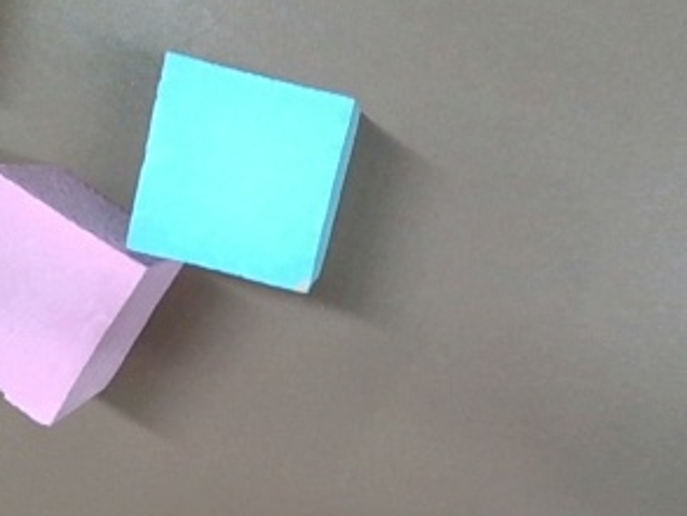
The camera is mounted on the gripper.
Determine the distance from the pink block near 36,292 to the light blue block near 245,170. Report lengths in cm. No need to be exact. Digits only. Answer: 8
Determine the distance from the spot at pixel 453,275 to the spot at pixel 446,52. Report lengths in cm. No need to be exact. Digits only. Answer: 8
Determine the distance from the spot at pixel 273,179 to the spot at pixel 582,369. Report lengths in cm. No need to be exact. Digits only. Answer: 14
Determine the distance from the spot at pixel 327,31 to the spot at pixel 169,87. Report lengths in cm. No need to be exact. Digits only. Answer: 8
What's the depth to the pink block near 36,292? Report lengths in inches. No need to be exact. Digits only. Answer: 11
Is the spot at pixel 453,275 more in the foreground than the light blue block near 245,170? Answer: no
